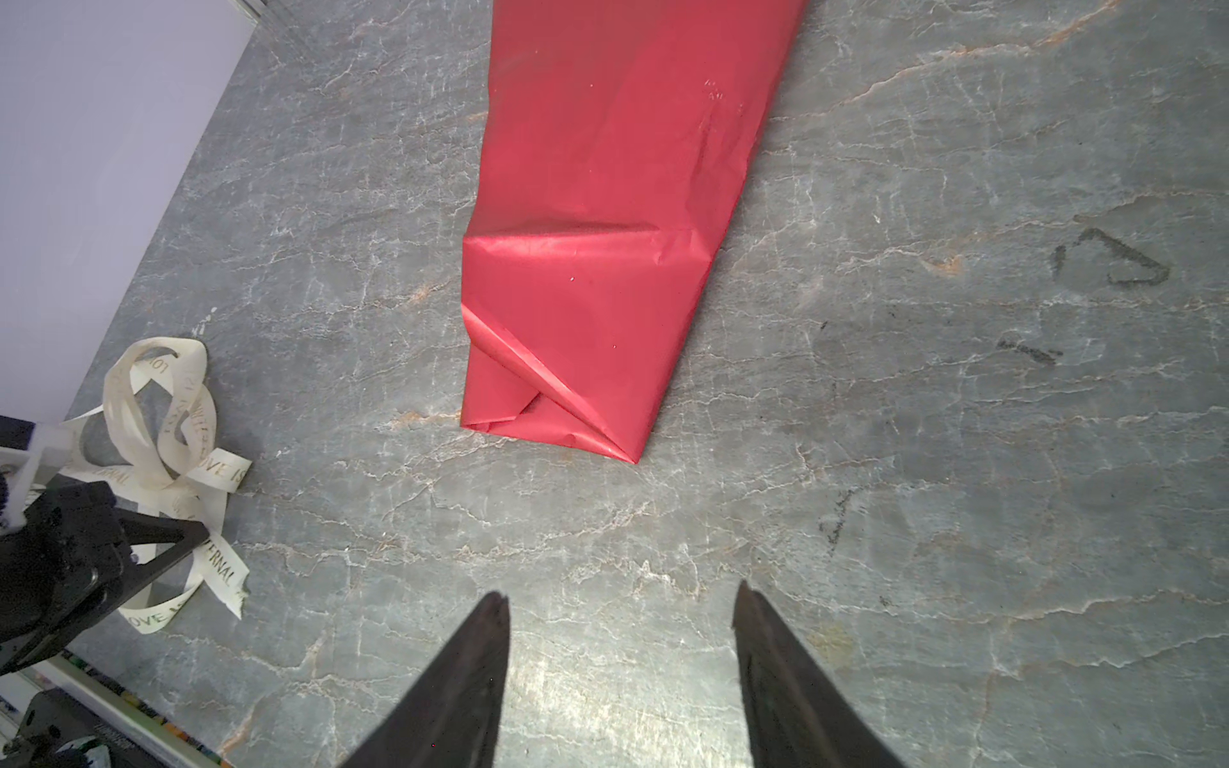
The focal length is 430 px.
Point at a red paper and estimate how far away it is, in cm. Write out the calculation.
Pixel: (634, 89)
Edge pixels: (477, 199), (725, 232)
Size in the image = √((725 - 477)² + (232 - 199)²) = 250 px
True size ≈ 16.7 cm
Distance from the camera = focal length × true size / size in the image = 430 × 16.7 / 250 = 28.7 cm
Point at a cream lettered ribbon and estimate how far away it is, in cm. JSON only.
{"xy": [189, 497], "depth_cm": 37.5}
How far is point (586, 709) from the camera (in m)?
0.248
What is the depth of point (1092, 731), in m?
0.190
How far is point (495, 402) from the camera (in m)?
0.294
